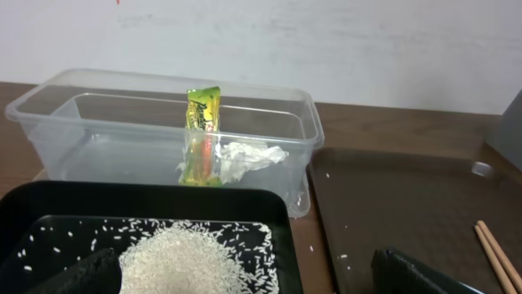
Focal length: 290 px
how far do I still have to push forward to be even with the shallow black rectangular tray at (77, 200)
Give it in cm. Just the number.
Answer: 18.0
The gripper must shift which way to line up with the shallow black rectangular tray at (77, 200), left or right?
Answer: left
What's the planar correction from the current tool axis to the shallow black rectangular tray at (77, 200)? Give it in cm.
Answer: left: 17.5 and down: 9.7
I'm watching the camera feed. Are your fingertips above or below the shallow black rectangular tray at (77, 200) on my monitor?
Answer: below
